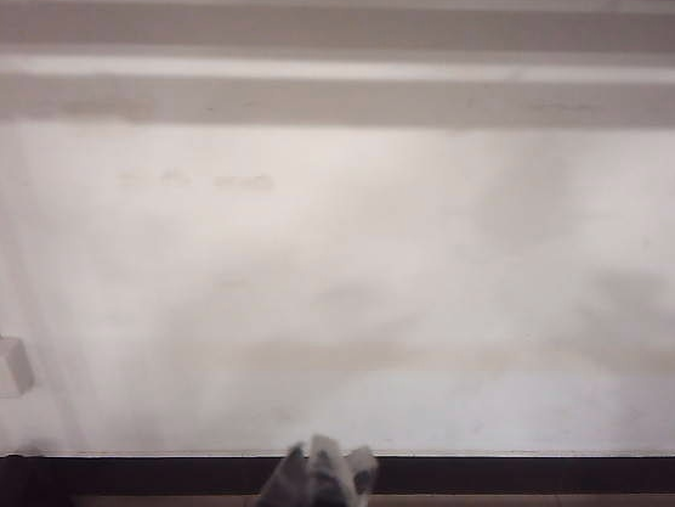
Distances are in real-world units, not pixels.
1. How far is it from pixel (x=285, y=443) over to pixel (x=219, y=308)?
33.3 centimeters
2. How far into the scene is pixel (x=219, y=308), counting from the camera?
85.2 centimeters
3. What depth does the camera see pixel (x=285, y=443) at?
103.2 centimeters
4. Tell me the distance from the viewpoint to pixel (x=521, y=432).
100.1 centimeters
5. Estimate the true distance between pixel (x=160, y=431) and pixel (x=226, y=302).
33.7 centimeters
